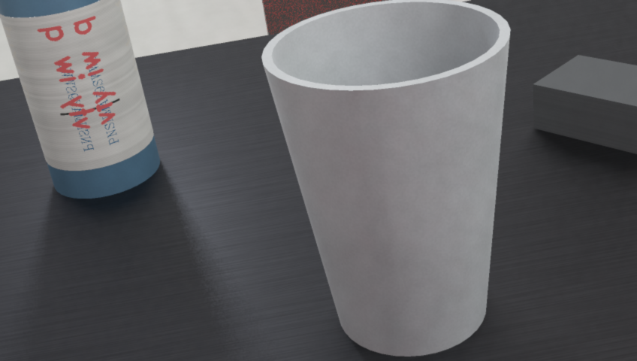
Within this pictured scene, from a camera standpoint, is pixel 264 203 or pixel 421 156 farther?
pixel 264 203

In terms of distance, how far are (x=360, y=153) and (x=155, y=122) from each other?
10.19 inches

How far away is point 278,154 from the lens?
0.426 metres

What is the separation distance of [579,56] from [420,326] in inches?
7.98

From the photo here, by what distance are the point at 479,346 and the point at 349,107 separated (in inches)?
3.92

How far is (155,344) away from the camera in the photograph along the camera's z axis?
0.310 m

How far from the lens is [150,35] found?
264.3cm

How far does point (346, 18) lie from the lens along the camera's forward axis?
29.0cm

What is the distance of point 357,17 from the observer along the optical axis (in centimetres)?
29.1

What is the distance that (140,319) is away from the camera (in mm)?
324

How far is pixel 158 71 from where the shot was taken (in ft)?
1.804

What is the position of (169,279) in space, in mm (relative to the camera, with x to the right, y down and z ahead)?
(-58, 39, 344)

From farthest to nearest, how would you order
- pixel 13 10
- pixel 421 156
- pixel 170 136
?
pixel 170 136
pixel 13 10
pixel 421 156

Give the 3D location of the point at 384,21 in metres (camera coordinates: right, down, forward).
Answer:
(0.022, -0.053, 0.292)

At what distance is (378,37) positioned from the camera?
294 mm

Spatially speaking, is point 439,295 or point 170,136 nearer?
point 439,295

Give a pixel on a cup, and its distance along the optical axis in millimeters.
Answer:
(397, 161), 242 millimeters

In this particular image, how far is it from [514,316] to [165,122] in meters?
0.247
